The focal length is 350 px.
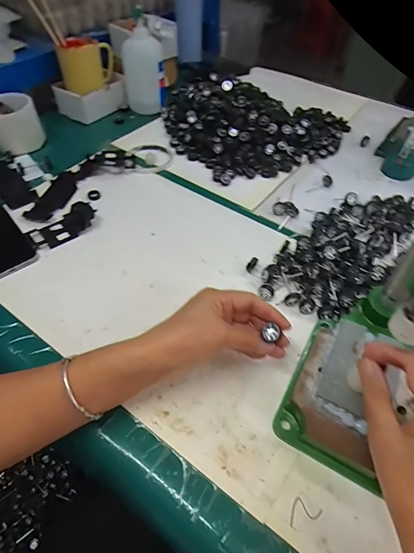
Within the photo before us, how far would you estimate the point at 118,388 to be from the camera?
0.998ft

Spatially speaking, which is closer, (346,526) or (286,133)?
(346,526)

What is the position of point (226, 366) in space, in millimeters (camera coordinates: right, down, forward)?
(21, 95, 370)

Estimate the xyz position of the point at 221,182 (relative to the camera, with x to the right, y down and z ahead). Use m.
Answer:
(0.025, -0.156, 0.581)

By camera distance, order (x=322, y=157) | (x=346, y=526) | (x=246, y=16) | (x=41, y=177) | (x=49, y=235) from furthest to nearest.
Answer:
(x=246, y=16), (x=322, y=157), (x=41, y=177), (x=49, y=235), (x=346, y=526)

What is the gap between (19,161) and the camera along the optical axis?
0.60 meters

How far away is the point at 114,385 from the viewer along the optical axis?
300mm

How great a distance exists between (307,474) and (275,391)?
0.250 ft

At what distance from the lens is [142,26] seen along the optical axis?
2.156 feet

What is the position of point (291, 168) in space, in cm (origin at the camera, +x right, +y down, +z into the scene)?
(14.8, -19.0, 61.5)

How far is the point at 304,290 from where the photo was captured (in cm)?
43.2

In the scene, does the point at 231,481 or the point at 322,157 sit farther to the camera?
the point at 322,157

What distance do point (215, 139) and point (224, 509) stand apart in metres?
0.53

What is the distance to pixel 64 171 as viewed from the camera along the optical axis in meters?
0.59

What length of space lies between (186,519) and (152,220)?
36.9 cm

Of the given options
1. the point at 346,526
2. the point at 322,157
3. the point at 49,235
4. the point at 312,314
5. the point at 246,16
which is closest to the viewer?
the point at 346,526

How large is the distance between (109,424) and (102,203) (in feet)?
1.08

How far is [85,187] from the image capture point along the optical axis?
0.56 m

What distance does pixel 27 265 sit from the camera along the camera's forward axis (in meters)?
0.46

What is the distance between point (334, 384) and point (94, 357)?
0.722 ft

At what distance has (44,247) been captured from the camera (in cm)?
47.8

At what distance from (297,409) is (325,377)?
4.3cm

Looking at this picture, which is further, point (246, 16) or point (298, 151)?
point (246, 16)
